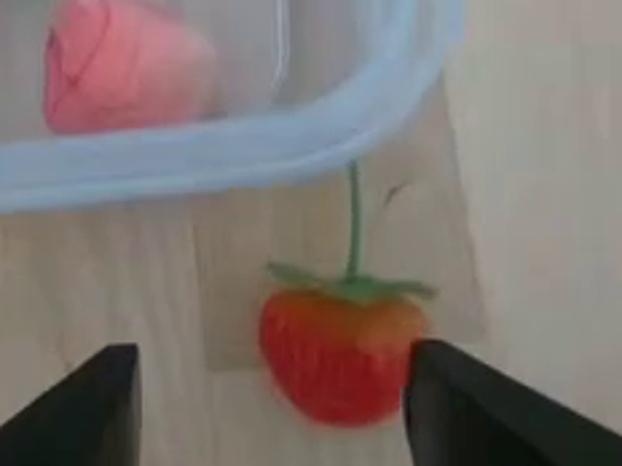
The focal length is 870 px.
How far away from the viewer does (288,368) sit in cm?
14.5

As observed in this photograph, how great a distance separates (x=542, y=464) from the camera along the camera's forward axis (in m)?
0.076

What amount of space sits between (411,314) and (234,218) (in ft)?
0.112

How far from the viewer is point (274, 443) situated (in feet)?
0.477

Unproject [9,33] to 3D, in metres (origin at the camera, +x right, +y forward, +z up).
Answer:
(-0.057, 0.156, 0.037)

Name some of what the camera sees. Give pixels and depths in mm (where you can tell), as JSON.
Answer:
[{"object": "small pink fruit", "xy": [127, 60], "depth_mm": 128}, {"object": "clear container", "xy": [392, 38]}]

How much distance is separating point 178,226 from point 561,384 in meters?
0.068

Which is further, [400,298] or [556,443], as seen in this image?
[400,298]

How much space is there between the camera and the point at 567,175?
0.154 m

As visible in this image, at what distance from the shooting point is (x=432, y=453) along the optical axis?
0.098m

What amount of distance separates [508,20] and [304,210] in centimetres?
4.9

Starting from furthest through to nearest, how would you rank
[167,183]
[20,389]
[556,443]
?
[20,389] → [167,183] → [556,443]

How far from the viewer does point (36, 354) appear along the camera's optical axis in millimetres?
147

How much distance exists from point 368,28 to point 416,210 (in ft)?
0.111

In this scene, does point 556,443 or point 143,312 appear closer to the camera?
point 556,443

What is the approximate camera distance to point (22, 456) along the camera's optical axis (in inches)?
2.80

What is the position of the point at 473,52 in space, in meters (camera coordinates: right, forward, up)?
(0.028, 0.157, 0.032)

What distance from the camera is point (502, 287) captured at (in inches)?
5.92
